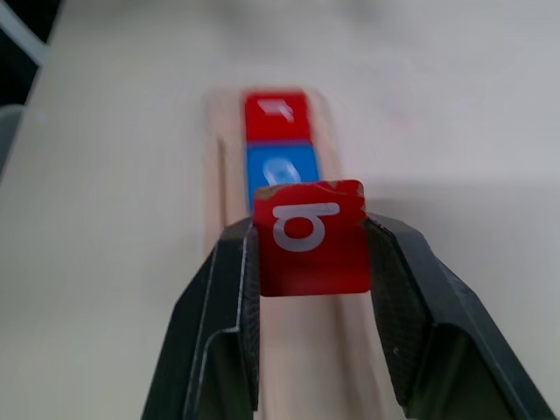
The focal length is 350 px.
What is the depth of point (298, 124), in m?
0.157
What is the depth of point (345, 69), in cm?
18.6
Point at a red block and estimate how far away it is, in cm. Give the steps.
Position in the image: (310, 223)
Edges: (308, 184), (314, 294)
Size in pixels = sqrt((314 - 308)^2 + (294 - 184)^2) = 110 px
True size: about 3.0 cm
Depth = focal length * true size / size in pixels = 350 * 3.0 / 110 = 9.5 cm
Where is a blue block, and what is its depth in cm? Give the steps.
Position in the image: (273, 165)
Edges: (247, 178), (319, 175)
Size in pixels = sqrt((319 - 247)^2 + (178 - 175)^2) = 72 px
True size: about 3.0 cm
Depth = focal length * true size / size in pixels = 350 * 3.0 / 72 = 14.6 cm
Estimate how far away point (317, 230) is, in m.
0.094
